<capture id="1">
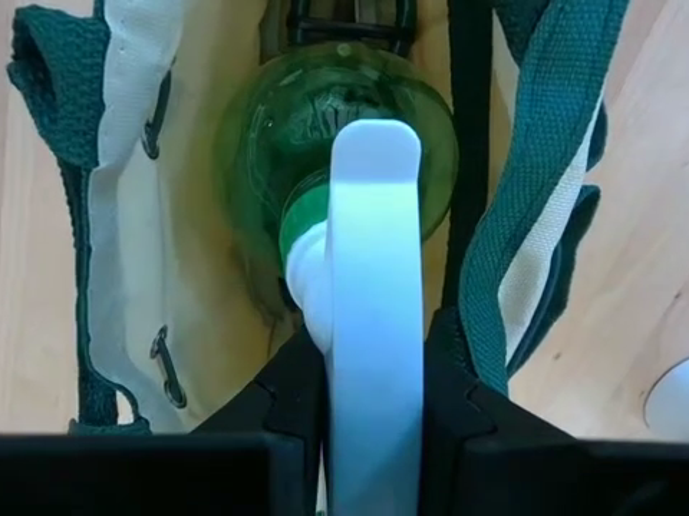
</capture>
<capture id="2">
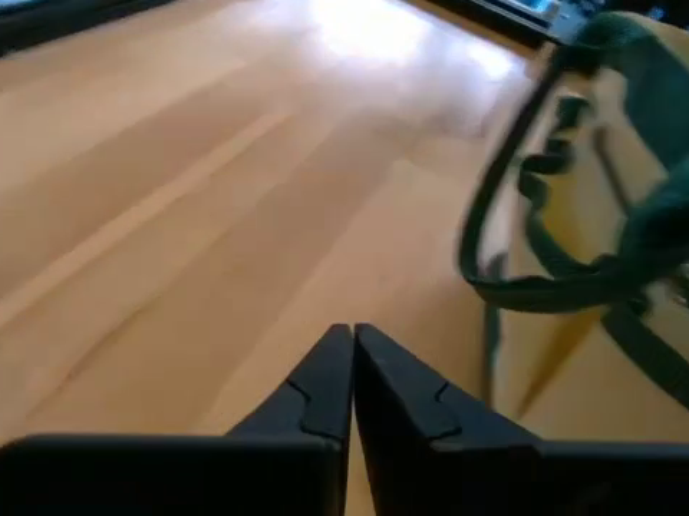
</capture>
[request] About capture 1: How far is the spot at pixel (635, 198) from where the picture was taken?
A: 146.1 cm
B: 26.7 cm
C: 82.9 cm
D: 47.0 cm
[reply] B
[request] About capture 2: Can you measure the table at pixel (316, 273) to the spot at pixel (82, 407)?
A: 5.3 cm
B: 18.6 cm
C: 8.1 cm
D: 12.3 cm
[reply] D
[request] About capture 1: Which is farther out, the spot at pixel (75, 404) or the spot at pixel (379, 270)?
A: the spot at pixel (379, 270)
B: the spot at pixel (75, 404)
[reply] B
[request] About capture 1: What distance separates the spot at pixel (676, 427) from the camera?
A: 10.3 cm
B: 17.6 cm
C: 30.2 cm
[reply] C
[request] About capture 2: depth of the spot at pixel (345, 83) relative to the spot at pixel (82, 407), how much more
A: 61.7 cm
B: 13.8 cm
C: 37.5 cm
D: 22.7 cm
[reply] D
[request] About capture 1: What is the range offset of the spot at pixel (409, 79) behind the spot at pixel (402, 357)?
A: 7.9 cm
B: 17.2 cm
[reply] A
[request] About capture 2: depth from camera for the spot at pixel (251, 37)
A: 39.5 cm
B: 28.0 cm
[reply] A
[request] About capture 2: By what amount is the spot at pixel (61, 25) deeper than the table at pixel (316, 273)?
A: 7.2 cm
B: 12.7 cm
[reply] A
